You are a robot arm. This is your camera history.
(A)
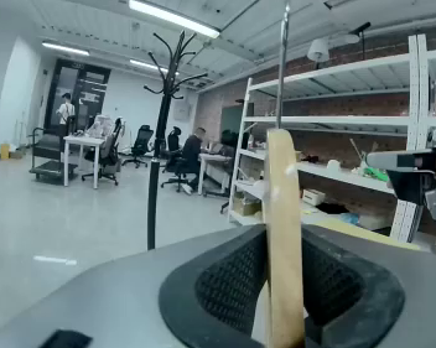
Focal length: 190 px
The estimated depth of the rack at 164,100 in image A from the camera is 0.99 metres.
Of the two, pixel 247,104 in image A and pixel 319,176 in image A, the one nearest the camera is pixel 319,176 in image A.
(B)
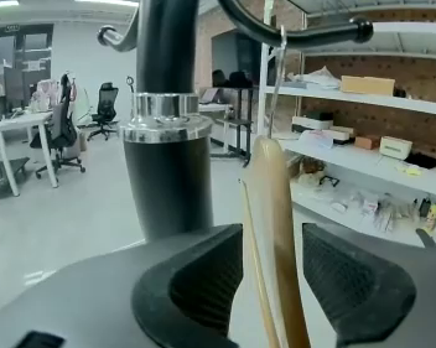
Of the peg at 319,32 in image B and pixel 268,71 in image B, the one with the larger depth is pixel 268,71 in image B.
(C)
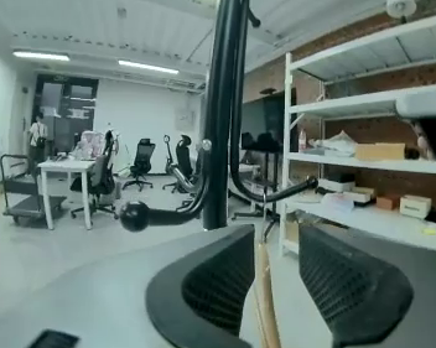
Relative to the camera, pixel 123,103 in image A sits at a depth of 5.43 metres.
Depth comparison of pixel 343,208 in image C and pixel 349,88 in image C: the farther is pixel 349,88 in image C.
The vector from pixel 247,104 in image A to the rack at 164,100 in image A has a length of 1.56 metres.
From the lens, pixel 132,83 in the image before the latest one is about 3.49 metres away.
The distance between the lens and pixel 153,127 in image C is 5.16 metres.
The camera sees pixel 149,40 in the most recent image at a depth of 2.90 metres.
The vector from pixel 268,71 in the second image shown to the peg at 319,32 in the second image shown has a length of 1.61 metres.
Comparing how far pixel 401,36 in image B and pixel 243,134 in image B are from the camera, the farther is pixel 243,134 in image B.
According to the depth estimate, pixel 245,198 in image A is 2.50 metres from the camera.
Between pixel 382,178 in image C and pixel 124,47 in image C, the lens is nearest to pixel 382,178 in image C.
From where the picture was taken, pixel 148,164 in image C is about 4.38 metres away.
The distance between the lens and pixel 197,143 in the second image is 0.09 metres.
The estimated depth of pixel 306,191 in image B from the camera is 1.45 metres.
